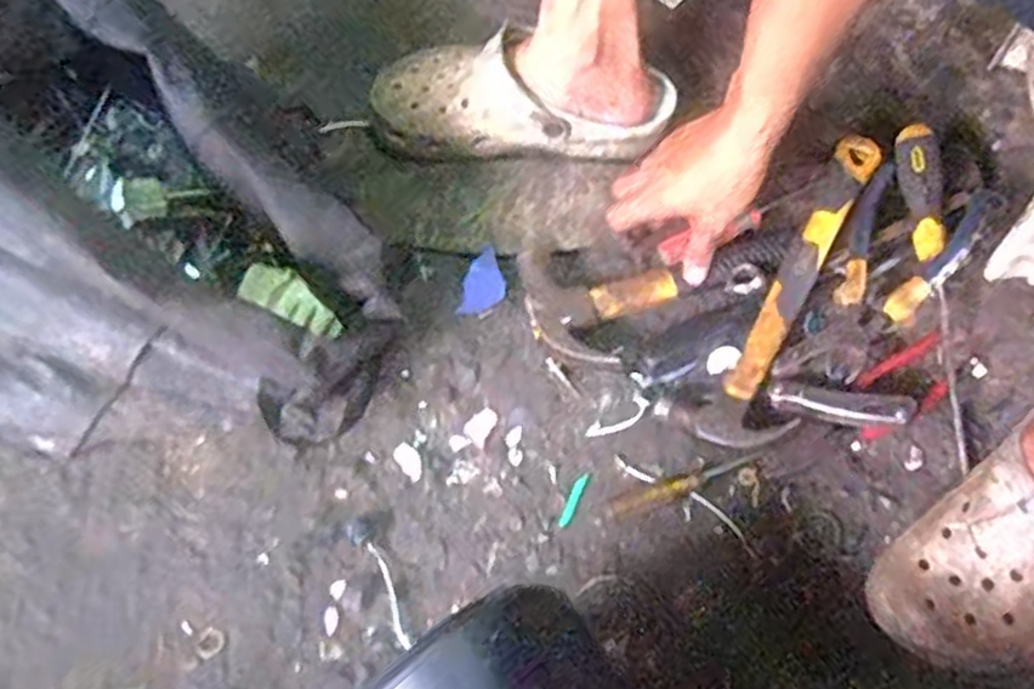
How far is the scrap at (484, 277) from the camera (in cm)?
68.4
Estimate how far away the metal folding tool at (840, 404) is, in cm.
60.3
